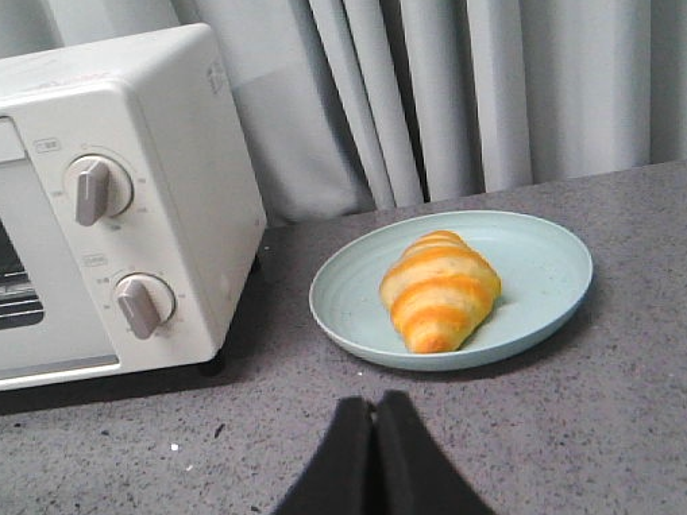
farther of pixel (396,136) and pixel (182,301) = pixel (396,136)
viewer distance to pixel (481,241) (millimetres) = 534
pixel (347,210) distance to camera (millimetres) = 693
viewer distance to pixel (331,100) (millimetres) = 652
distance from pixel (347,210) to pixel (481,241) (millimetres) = 196
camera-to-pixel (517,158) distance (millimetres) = 652
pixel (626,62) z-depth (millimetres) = 609
